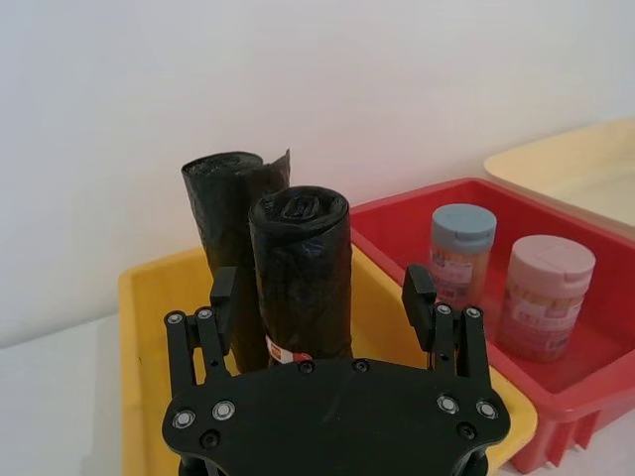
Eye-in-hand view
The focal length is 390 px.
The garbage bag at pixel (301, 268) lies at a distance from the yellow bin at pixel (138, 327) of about 15.2 centimetres.
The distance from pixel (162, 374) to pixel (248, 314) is 8.7 centimetres.
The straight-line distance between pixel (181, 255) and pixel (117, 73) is 13.7 centimetres.
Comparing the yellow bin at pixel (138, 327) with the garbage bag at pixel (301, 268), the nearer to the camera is the garbage bag.
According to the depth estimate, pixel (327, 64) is 33.8 centimetres from the camera.
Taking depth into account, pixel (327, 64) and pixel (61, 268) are 27.9 centimetres apart.
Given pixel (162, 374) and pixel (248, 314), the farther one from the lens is pixel (162, 374).
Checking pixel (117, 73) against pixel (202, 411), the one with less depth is pixel (202, 411).
